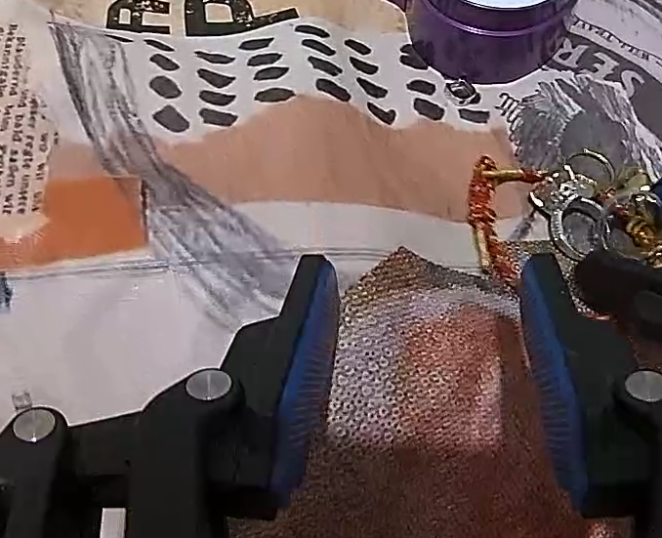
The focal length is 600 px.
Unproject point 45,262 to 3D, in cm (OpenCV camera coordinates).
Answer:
(-6.6, 0.2, 12.8)

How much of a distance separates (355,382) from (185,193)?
0.196 feet

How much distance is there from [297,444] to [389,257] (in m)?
0.072

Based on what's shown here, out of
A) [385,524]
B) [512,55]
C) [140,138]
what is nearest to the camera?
[385,524]

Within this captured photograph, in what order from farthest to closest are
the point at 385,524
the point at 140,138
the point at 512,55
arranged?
1. the point at 512,55
2. the point at 140,138
3. the point at 385,524

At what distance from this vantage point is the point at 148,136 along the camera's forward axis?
156 mm

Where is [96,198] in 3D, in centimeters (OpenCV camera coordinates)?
(-5.7, -1.4, 13.7)

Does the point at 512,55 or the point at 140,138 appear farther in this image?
the point at 512,55

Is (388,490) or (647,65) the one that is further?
(647,65)

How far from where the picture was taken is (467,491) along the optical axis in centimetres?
12.6

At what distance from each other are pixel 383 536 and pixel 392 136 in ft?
0.390

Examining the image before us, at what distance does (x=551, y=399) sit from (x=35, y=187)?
123 millimetres

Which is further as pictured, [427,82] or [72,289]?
[427,82]

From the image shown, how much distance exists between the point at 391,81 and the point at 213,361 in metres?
0.120

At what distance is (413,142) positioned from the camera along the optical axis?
0.186m

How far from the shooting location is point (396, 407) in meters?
0.129

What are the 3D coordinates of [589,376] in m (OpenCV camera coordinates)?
(0.038, 0.018, 0.085)

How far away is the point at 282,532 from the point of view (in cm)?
12.0

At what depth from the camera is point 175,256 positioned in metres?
0.133

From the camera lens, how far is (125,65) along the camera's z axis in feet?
0.542

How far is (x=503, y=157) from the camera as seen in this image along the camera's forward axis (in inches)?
7.38

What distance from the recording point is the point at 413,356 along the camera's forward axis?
0.135 m

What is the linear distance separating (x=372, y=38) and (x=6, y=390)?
170mm
